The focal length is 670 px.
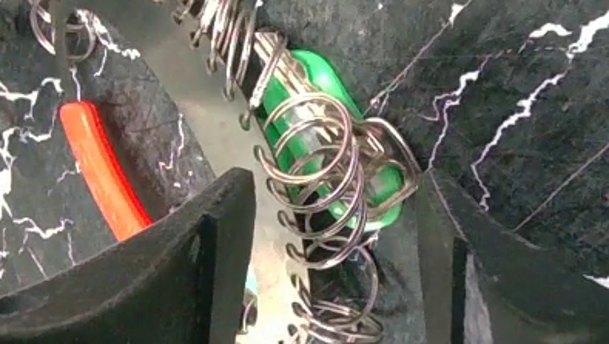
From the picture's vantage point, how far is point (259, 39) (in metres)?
0.164

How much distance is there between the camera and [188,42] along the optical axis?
17.1cm

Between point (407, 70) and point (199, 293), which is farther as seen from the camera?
point (407, 70)

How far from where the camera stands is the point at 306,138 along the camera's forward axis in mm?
163

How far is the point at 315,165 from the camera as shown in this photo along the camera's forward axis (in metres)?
0.164

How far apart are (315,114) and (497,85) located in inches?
1.77

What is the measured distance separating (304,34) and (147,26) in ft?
0.155

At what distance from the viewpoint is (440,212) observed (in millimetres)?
110

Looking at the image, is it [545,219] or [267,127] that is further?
[267,127]

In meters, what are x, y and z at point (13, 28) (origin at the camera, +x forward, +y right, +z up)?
(0.245, -0.104, 0.052)

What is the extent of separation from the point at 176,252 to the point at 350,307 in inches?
3.67

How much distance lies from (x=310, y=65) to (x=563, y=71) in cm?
6.1

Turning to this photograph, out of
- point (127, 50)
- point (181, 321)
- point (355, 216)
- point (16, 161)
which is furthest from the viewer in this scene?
point (16, 161)

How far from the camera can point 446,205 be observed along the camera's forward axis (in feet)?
0.369

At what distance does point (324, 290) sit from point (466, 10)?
0.087m

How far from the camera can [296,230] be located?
168mm

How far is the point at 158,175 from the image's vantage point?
0.221 metres

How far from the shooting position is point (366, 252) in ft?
0.567

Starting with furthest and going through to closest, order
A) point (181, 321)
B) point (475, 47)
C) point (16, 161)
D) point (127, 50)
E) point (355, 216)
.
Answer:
point (16, 161)
point (127, 50)
point (355, 216)
point (475, 47)
point (181, 321)

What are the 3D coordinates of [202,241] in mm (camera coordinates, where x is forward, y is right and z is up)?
(103, -15, -10)

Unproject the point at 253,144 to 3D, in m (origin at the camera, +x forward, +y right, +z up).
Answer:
(0.167, -0.012, 0.007)

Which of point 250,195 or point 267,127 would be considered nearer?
point 250,195
